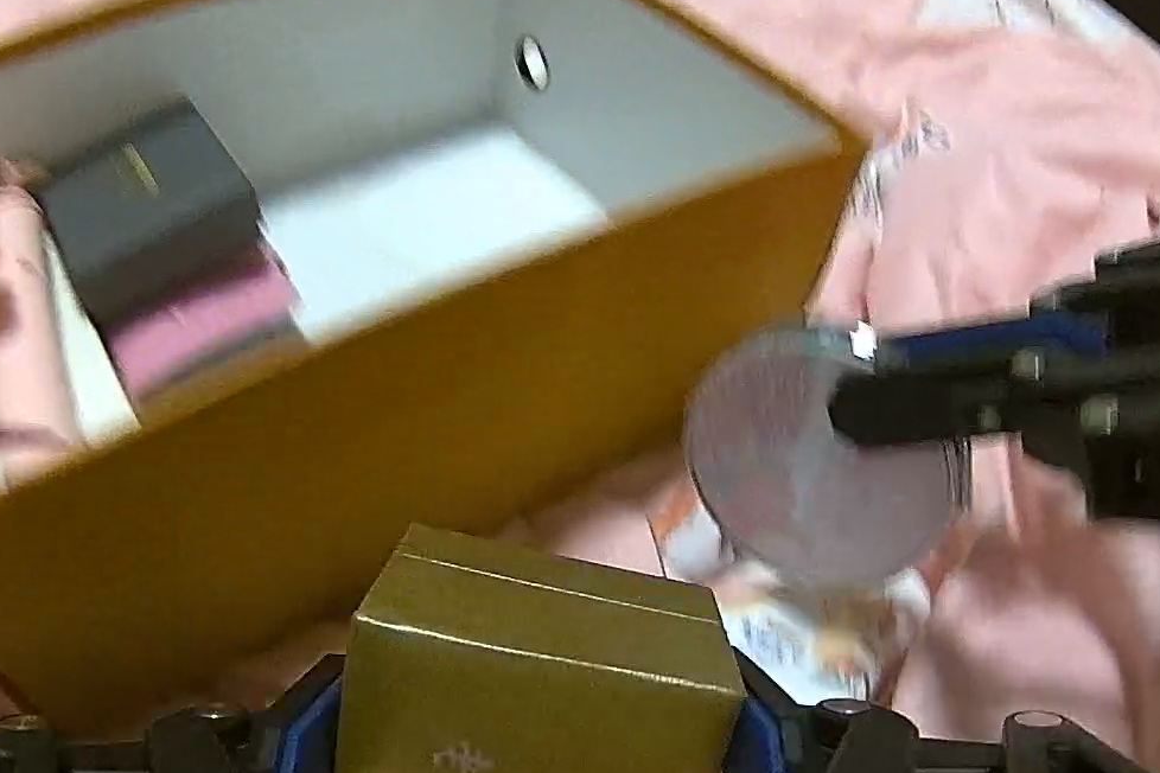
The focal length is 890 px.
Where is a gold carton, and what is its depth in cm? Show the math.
Location: (533, 735)
Endpoints: (339, 717), (724, 760)
Size in pixels = √((724 − 339)² + (760 − 717)²) = 387 px
True size ≈ 5.5 cm
Depth = focal length × true size ÷ size in pixels = 890 × 5.5 ÷ 387 = 12.6 cm
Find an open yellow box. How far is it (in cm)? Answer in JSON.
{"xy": [414, 427], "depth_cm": 21.9}
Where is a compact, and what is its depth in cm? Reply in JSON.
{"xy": [817, 462], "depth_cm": 20.2}
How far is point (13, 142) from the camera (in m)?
0.29
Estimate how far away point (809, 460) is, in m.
0.20
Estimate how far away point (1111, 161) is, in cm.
34.8
